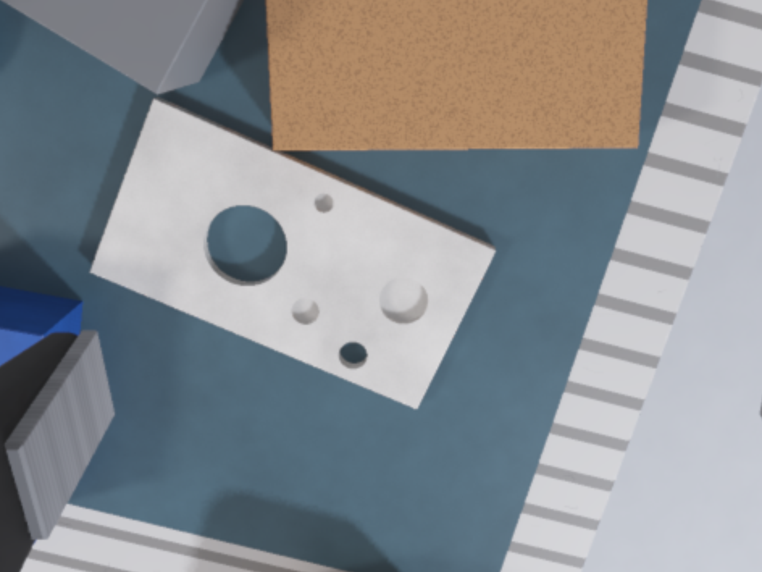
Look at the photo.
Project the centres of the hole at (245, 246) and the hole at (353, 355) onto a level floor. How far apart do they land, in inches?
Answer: 3.5 in
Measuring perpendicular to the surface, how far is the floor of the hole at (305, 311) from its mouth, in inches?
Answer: 0.2 in
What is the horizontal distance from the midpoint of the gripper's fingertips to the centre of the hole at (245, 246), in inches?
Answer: 4.7 in
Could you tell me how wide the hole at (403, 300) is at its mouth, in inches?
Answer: 1.1 in
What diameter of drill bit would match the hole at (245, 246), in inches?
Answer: 1.9 in
